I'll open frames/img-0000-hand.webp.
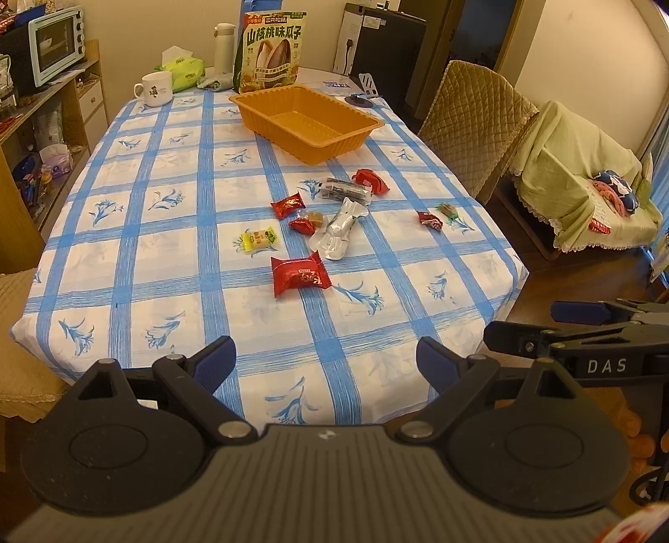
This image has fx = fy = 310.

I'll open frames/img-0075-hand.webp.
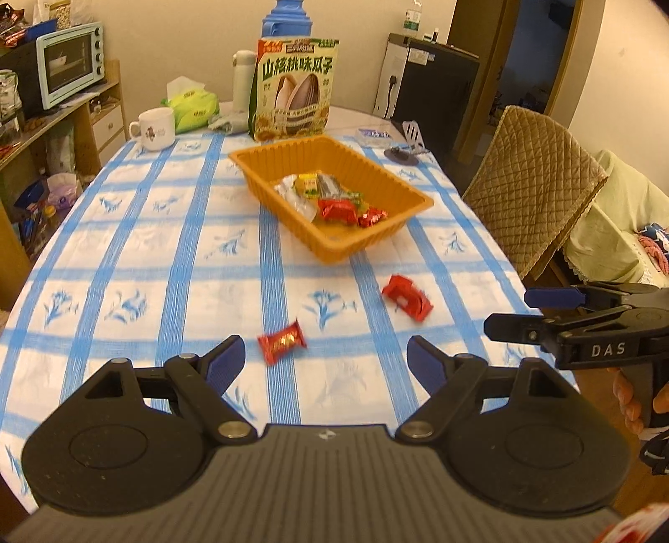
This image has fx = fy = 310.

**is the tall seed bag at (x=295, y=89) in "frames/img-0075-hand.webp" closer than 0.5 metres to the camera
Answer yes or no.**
No.

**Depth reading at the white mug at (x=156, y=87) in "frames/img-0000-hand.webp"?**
0.62 metres.

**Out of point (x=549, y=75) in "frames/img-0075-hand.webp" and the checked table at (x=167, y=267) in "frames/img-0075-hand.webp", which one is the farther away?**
My answer is point (x=549, y=75) in "frames/img-0075-hand.webp".

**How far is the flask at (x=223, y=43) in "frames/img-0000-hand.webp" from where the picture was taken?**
Looks like 0.78 metres.

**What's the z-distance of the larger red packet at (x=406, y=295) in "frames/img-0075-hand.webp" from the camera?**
0.37 metres or so.

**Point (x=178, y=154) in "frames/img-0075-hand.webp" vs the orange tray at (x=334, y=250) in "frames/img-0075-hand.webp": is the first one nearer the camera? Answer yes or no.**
No.

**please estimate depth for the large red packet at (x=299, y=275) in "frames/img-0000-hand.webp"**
0.36 metres.

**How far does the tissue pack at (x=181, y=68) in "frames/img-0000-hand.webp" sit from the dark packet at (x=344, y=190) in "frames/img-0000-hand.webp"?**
approx 0.68 metres

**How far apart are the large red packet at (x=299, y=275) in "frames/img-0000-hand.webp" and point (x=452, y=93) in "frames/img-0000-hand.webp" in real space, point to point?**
Around 1.09 metres, point to point.

